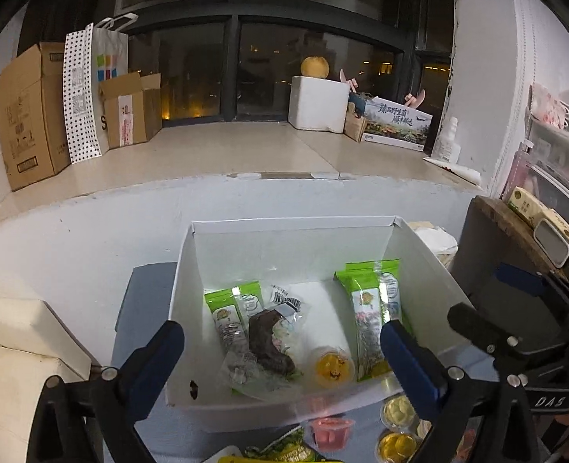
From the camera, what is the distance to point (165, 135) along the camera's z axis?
24.65 inches

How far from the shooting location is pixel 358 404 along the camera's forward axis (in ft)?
0.613

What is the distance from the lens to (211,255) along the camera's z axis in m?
0.298

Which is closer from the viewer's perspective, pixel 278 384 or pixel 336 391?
pixel 336 391

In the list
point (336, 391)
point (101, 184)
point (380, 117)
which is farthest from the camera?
point (380, 117)

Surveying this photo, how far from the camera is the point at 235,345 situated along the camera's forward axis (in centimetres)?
24.9

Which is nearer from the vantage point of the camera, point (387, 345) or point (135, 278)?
point (387, 345)

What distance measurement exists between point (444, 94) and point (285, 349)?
0.983m

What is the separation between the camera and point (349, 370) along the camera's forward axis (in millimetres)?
219

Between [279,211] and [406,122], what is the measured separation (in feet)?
2.016

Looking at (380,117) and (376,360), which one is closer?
(376,360)

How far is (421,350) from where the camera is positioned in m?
0.076

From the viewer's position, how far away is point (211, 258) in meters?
0.300

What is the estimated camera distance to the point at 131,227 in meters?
0.362

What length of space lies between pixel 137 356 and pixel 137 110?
2.206 ft

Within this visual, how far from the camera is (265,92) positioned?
79.1cm

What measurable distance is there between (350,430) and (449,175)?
69.3 centimetres

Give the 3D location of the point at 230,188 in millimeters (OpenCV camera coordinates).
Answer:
(-88, -71, 380)

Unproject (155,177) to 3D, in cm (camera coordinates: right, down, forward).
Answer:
(-21.7, -9.6, 35.7)

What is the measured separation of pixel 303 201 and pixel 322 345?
24.9 centimetres

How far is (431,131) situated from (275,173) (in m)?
0.723

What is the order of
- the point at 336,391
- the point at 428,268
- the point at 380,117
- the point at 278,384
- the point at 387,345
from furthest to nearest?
the point at 380,117 → the point at 428,268 → the point at 278,384 → the point at 336,391 → the point at 387,345

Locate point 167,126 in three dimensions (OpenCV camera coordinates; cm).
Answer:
(-42.1, -39.4, 74.2)
